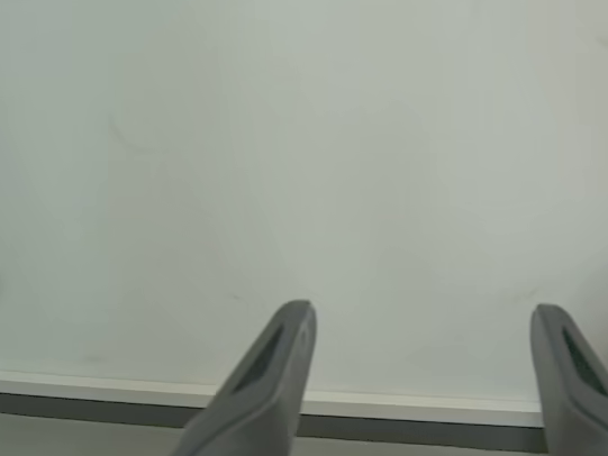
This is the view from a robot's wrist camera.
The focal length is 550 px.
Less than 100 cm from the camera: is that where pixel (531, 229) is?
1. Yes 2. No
1.
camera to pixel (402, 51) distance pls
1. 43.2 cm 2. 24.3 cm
1.
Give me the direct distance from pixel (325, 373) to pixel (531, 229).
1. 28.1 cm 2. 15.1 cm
1.
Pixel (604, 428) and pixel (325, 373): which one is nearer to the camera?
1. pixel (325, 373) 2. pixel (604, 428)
2.
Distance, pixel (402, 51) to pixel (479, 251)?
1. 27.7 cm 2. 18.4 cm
2.
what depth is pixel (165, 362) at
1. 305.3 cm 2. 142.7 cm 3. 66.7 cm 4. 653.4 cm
3.
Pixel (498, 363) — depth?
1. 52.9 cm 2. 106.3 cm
1.
